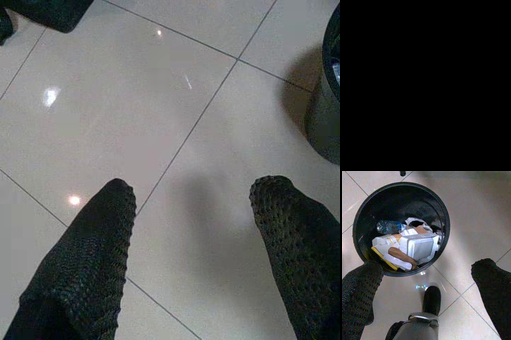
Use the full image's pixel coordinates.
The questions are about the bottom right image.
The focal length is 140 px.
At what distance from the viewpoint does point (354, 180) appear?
2.302 feet

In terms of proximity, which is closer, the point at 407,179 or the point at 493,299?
the point at 493,299

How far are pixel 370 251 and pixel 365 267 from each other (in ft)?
1.262

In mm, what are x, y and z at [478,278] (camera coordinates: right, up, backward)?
(35, -15, -98)

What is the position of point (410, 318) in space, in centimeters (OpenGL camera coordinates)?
(-3.2, -12.5, -28.1)

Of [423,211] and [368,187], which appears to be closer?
[423,211]

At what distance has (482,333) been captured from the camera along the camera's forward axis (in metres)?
0.558

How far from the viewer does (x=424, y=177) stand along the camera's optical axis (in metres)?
0.673

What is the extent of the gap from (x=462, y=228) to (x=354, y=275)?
59.7 cm

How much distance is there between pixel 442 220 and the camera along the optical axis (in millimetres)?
423

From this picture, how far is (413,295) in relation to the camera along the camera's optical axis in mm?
594

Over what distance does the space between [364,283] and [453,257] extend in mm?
555

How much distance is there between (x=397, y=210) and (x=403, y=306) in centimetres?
38.2

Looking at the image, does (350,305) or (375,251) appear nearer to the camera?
(350,305)

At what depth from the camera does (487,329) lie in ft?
1.830

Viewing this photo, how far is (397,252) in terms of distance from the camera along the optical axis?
1.402 feet

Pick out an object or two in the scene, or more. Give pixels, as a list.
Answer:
- clear plastic bottle (390,226)

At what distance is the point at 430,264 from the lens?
405 mm
